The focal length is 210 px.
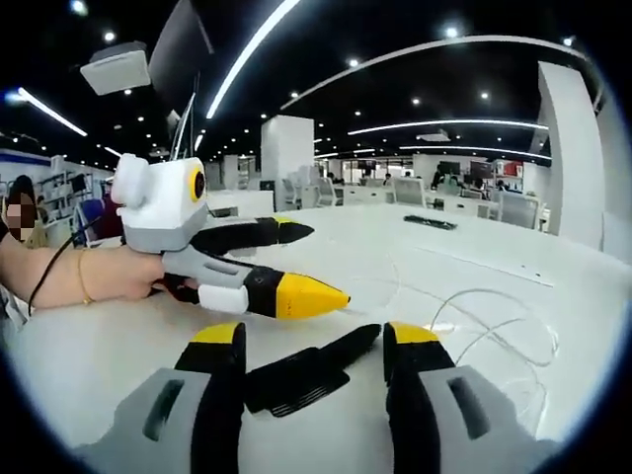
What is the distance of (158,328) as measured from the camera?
0.392 ft

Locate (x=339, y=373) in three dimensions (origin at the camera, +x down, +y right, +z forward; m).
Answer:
(0.076, 0.014, 0.096)

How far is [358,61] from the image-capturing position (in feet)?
7.44

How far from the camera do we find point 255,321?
5.73 inches

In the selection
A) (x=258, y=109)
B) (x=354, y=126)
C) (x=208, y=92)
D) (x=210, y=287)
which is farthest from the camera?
(x=354, y=126)

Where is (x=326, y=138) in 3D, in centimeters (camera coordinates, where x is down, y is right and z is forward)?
(-257.1, 32.1, 510.8)

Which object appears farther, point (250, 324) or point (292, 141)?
point (292, 141)

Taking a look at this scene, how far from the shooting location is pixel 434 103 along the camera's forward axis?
9.899ft

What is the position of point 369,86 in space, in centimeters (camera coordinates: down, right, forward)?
(-276.1, 102.6, 303.8)

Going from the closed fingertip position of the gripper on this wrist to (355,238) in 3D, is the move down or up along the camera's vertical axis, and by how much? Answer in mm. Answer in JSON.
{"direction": "up", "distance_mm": 51}

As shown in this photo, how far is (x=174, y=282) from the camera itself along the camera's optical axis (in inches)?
4.96

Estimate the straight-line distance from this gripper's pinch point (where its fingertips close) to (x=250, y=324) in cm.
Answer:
6.2

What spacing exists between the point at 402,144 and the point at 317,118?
7.616 ft

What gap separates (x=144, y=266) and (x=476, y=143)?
20.132ft

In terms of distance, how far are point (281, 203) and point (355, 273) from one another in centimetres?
433.6

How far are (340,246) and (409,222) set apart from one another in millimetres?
291

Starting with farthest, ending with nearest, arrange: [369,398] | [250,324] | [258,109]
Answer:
[258,109] → [250,324] → [369,398]

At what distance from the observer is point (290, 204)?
4.34m

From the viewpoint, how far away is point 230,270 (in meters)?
0.12

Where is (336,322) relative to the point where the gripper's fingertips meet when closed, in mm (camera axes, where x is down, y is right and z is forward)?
(10, 5, 19)

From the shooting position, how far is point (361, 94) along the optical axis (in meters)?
3.37

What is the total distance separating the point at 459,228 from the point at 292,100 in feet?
14.34

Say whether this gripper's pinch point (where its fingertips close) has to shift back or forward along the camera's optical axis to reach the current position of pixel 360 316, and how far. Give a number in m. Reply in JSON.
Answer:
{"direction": "forward", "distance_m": 0.025}

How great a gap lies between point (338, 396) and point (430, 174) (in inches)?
228.59

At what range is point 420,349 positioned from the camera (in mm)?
73

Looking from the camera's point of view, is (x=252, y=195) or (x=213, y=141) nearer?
(x=252, y=195)

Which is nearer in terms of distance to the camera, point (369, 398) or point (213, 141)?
point (369, 398)
